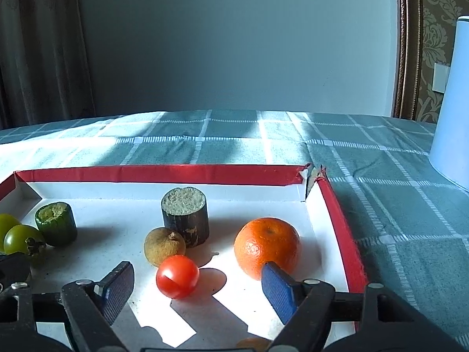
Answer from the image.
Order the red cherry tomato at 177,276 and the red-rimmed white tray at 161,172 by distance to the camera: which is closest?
the red cherry tomato
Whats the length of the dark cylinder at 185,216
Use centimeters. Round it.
~5 centimeters
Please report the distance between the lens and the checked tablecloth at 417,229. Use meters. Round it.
~0.21 meters
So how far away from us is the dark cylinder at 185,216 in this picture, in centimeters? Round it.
~20 centimeters
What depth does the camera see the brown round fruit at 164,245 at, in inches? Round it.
~8 inches
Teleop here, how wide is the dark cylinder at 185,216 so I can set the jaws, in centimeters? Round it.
~3 centimeters
